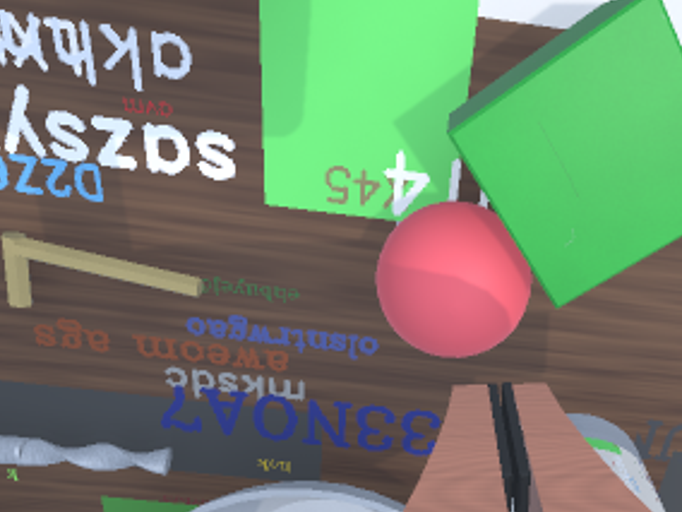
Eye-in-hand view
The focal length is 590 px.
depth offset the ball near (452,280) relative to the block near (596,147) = 0.8 in
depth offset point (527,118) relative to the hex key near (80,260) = -3.0 in
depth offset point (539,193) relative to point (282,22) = -1.9 in
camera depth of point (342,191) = 7.2 in
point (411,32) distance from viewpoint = 6.6 in
